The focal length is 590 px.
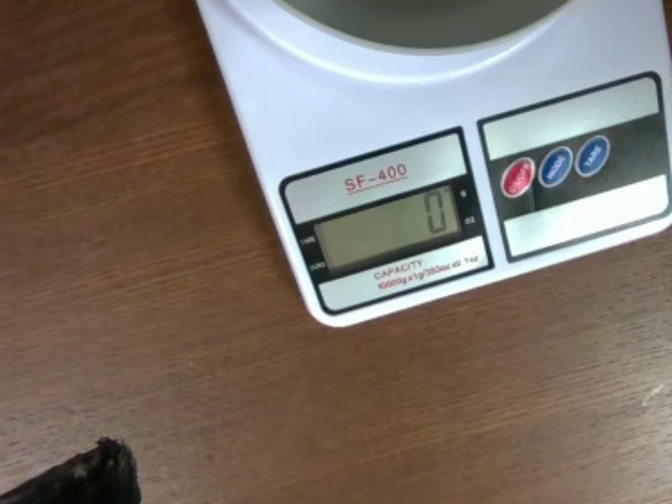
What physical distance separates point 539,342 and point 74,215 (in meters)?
0.19

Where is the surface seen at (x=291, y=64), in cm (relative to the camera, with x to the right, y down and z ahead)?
(-1.4, -6.3, 20.4)

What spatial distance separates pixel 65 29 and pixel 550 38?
17.3cm

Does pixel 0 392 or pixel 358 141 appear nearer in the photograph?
pixel 358 141

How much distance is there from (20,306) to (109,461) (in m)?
0.18

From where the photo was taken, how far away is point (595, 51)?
0.648 ft

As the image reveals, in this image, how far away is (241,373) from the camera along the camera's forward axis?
25.3 cm

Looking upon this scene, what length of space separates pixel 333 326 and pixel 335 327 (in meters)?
0.02

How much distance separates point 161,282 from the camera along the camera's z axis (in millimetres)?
247

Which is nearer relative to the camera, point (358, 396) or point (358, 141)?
point (358, 141)

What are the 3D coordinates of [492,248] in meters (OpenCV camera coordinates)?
(0.060, -0.001, 0.220)

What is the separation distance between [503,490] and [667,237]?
0.445ft

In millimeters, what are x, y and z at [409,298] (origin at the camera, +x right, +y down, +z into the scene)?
(29, 18, 226)

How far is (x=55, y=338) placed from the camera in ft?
0.83

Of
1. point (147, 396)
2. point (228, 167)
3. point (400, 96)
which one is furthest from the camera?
point (147, 396)

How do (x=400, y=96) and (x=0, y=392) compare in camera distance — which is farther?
(x=0, y=392)

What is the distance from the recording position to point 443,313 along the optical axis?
24.3 centimetres

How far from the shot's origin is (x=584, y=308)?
240 mm

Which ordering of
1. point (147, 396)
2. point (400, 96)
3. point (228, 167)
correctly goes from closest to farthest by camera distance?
point (400, 96), point (228, 167), point (147, 396)

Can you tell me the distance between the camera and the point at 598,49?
0.648ft

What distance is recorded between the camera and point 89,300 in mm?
250

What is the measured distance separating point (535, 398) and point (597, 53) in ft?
0.47

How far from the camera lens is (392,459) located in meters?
0.26
